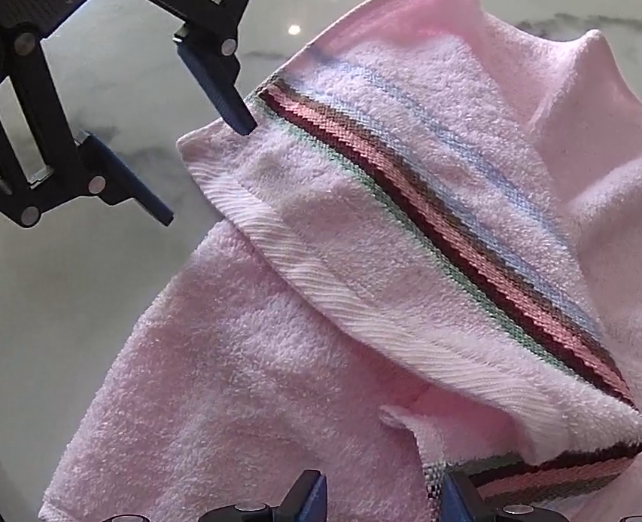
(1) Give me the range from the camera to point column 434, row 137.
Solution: 213 mm
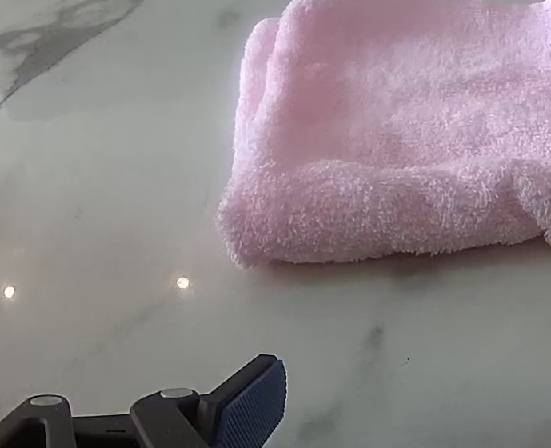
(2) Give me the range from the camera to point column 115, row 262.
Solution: 215 mm
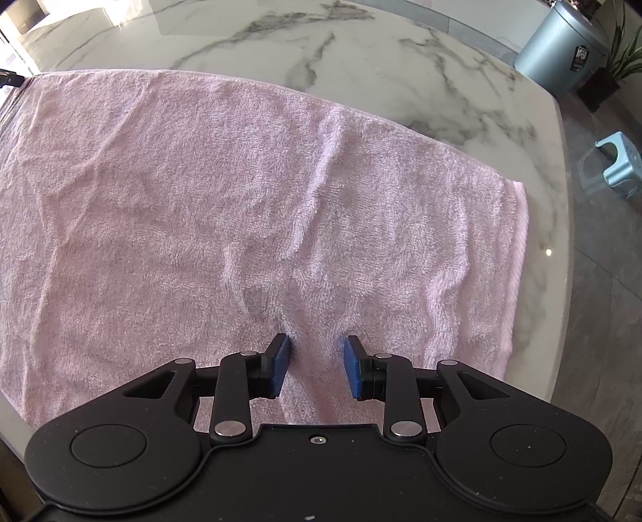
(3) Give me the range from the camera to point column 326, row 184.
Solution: 163 mm
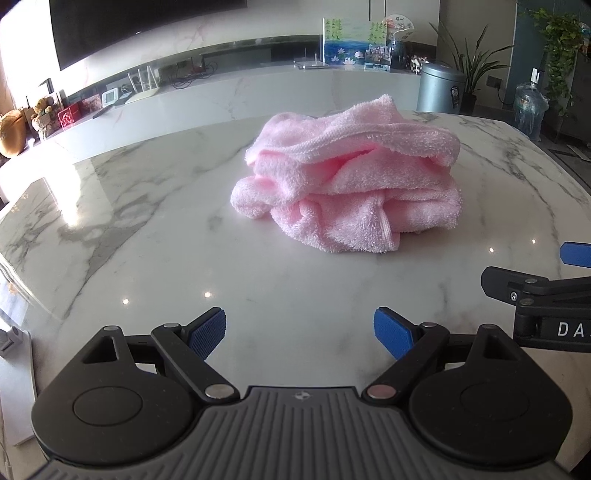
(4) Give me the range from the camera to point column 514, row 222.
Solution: 222 mm
